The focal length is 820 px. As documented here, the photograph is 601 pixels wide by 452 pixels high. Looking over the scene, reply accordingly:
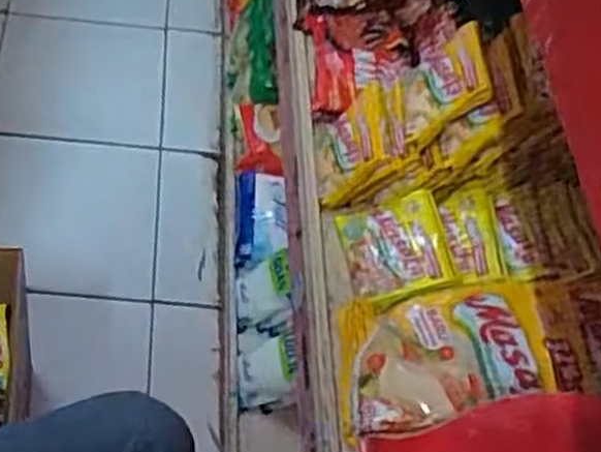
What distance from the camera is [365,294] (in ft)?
2.196

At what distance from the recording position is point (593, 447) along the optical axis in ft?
1.951

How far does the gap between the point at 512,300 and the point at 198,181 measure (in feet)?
2.463

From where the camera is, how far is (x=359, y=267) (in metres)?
0.676

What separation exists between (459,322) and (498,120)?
153 mm

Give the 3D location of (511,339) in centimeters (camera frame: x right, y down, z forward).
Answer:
(15.0, 8.4, 63.4)

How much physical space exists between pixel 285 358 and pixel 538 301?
0.442m

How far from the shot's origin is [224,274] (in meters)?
1.204

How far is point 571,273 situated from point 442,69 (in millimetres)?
187

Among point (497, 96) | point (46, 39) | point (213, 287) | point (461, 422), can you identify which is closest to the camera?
point (461, 422)

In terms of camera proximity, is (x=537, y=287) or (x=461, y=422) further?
(x=537, y=287)

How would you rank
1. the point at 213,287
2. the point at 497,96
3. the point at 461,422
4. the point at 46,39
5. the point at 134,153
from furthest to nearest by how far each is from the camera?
the point at 46,39 → the point at 134,153 → the point at 213,287 → the point at 497,96 → the point at 461,422

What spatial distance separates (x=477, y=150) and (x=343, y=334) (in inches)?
6.91

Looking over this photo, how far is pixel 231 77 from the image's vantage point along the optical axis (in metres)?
1.339

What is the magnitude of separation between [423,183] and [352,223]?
6.7 cm

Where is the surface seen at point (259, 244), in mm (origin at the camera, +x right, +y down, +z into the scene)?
(-59, 26, 1149)

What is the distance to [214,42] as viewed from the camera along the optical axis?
154.9 cm

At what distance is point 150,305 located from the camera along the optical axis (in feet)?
3.844

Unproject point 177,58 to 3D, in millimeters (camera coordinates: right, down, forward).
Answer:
(-238, -319, 1567)

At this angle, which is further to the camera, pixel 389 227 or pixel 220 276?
pixel 220 276

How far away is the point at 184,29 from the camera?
5.161 feet

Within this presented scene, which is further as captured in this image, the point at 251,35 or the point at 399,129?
the point at 251,35

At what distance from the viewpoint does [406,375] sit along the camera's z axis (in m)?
0.615
